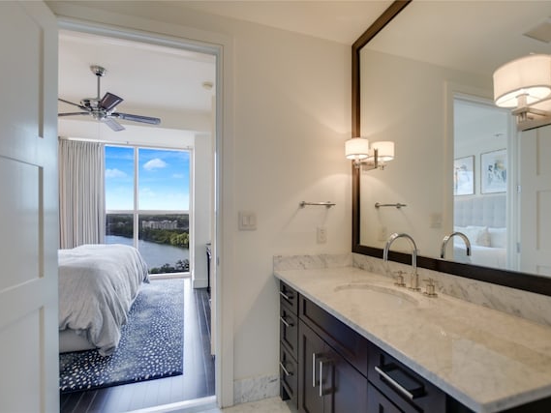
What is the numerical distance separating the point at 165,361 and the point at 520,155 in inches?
104

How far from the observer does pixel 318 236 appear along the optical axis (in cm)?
190

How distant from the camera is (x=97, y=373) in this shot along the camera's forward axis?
1998 millimetres

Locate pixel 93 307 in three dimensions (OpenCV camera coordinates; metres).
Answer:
(-1.54, 0.85, 2.24)

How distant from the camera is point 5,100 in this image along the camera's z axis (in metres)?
1.02

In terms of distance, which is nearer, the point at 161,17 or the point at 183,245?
the point at 161,17

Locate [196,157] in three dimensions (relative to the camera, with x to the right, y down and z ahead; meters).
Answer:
(-1.31, -0.81, 4.35)

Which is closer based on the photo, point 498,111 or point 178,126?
point 498,111

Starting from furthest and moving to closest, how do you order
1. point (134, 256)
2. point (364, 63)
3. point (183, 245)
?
1. point (183, 245)
2. point (134, 256)
3. point (364, 63)

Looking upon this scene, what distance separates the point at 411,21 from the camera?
5.06ft

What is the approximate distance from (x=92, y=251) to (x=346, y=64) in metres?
3.35

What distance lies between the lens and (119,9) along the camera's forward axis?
1507 mm

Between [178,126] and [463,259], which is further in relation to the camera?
[178,126]

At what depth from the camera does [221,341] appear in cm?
167

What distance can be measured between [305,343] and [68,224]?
16.0 ft

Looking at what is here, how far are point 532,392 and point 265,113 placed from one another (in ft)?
5.59

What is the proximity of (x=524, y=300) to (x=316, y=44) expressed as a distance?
1.88 m

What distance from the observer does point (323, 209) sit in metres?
1.92

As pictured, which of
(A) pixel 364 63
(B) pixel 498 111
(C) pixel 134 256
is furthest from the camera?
(C) pixel 134 256

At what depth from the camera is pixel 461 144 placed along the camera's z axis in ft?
4.19

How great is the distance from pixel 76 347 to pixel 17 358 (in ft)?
4.91

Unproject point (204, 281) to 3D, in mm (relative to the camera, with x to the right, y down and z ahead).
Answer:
(-1162, 1240, 4341)

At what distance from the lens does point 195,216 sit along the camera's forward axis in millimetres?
4476
